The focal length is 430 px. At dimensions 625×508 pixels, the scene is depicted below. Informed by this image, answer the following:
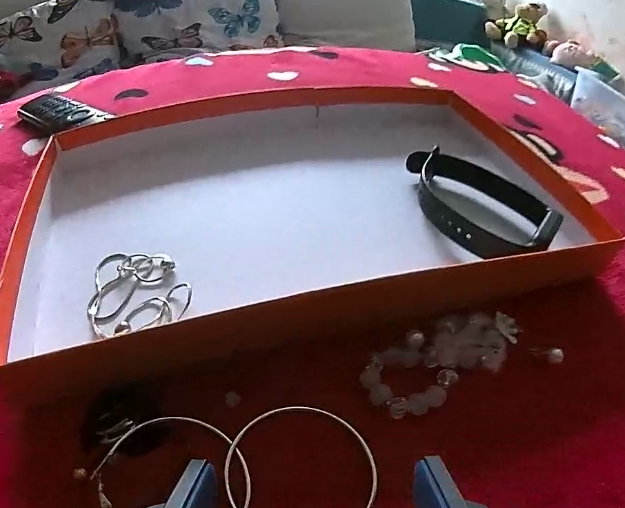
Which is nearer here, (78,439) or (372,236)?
(78,439)

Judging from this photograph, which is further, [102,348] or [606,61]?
[606,61]

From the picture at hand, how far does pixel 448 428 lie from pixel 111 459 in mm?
118

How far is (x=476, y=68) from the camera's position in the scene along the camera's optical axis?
1.781ft

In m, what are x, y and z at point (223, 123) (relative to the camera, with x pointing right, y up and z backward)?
(-0.059, 0.092, -0.280)

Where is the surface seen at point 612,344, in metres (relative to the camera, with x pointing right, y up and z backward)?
(0.152, -0.036, -0.173)

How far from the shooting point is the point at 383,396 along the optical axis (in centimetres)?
13.9

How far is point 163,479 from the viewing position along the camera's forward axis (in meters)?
0.11

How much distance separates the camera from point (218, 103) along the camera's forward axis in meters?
0.27

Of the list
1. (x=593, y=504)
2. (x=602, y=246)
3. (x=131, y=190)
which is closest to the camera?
(x=593, y=504)

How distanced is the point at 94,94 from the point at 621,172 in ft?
1.75

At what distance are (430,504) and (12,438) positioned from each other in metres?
0.15

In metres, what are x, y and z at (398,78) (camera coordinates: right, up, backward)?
(0.091, 0.197, -0.433)

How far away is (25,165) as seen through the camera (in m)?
0.27

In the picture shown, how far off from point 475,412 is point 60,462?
152 millimetres

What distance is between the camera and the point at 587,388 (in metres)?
0.15

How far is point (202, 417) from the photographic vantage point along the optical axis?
0.13 metres

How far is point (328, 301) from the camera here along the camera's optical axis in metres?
0.14

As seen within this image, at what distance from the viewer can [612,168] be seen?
35.8cm

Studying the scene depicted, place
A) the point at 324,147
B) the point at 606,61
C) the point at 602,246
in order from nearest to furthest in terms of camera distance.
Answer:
the point at 602,246 → the point at 324,147 → the point at 606,61

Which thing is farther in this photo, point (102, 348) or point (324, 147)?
point (324, 147)

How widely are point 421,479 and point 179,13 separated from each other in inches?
65.76

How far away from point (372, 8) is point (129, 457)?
72.17 inches
